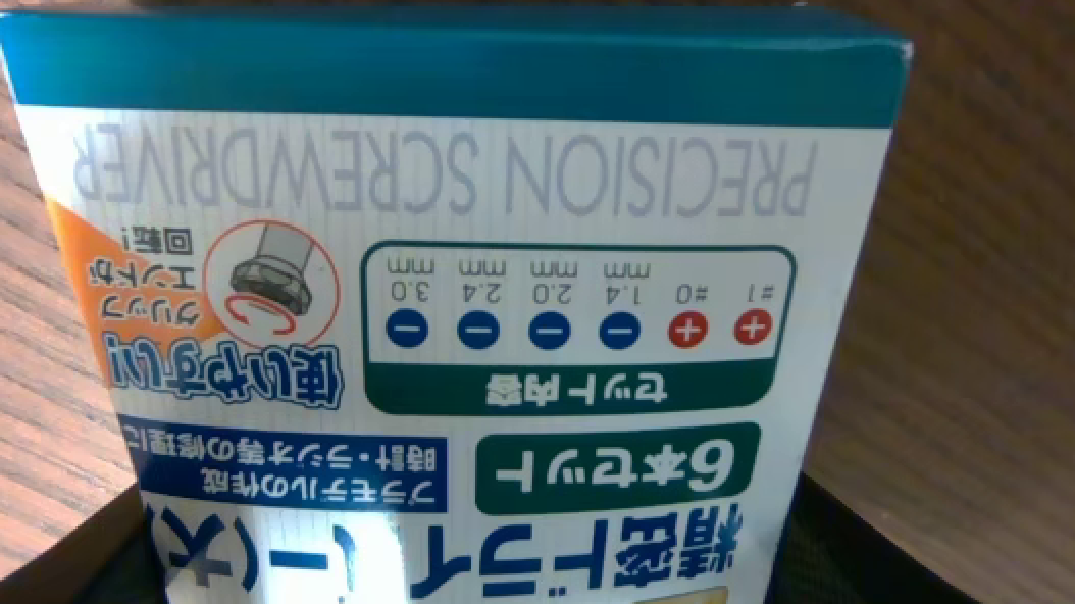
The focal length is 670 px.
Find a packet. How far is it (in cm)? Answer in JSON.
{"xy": [464, 233], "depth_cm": 5.6}
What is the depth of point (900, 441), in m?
0.093
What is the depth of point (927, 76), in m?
0.074
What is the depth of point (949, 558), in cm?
10.2
